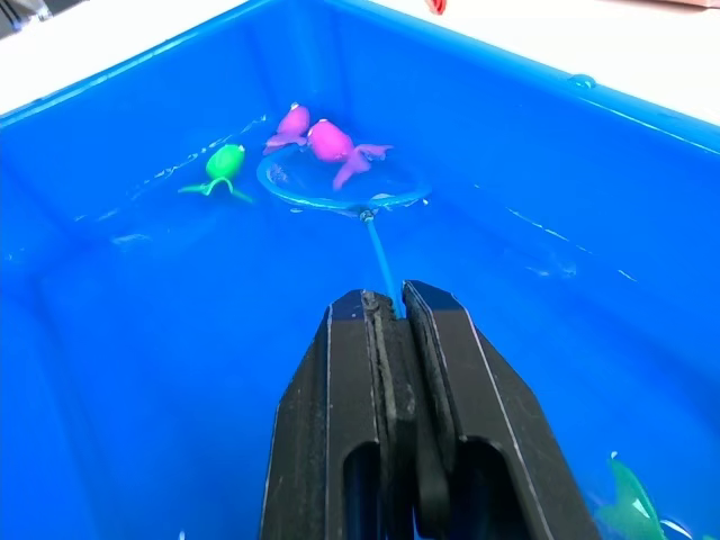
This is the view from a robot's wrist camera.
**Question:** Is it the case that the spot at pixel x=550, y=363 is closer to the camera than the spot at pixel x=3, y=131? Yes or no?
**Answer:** Yes

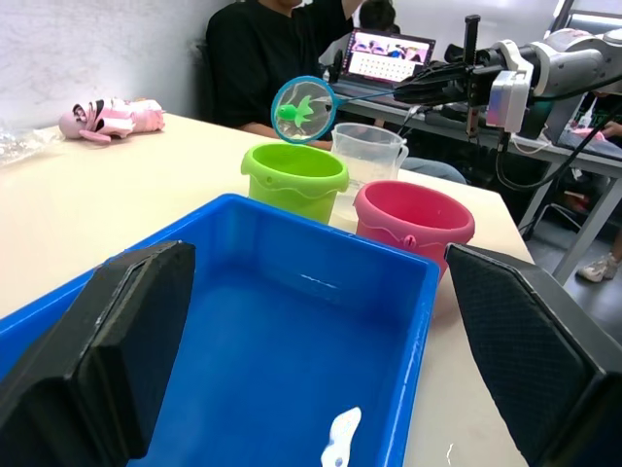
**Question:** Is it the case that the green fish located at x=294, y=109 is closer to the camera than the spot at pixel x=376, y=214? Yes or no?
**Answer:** No

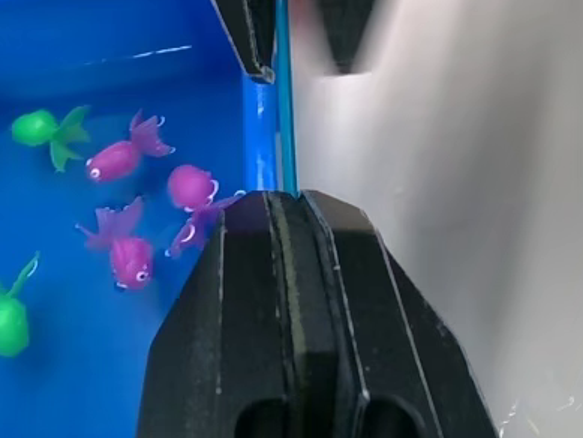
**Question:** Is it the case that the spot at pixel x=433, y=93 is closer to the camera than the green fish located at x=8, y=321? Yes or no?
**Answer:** No

